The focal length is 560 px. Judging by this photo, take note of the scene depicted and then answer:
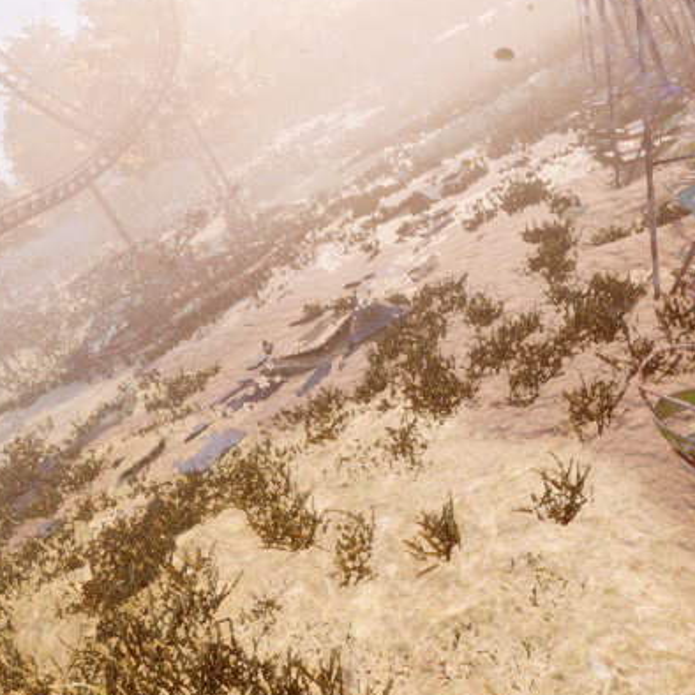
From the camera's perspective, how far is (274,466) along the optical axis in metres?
9.71

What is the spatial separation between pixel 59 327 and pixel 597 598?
45.0 meters

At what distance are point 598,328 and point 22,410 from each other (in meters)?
27.5

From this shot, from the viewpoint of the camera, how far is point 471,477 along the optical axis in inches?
307

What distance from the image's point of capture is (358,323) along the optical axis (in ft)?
46.0

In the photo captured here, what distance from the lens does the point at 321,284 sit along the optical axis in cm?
1988

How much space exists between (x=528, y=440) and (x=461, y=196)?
14.9 meters

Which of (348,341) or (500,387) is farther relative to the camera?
(348,341)

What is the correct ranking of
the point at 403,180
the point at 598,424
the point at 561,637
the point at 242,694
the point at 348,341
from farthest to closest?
the point at 403,180, the point at 348,341, the point at 598,424, the point at 242,694, the point at 561,637

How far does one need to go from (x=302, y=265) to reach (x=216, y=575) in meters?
16.1

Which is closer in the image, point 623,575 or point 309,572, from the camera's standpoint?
point 623,575

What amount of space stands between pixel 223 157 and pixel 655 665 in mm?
74174

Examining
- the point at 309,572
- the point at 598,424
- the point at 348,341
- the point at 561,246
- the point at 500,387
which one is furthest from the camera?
the point at 348,341

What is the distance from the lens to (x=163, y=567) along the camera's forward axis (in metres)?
8.63

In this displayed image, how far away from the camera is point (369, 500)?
27.5ft

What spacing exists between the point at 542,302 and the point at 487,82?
35156 millimetres

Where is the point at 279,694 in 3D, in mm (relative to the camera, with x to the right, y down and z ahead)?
(-686, 3304, 5593)

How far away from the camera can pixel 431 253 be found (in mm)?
16936

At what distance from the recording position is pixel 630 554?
5.89 m

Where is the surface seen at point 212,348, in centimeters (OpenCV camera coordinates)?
(-469, 0, 1896)

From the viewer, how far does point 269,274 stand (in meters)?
24.6

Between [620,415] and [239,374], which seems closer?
[620,415]

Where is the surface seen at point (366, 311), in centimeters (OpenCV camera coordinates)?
(39, -94, 1425)
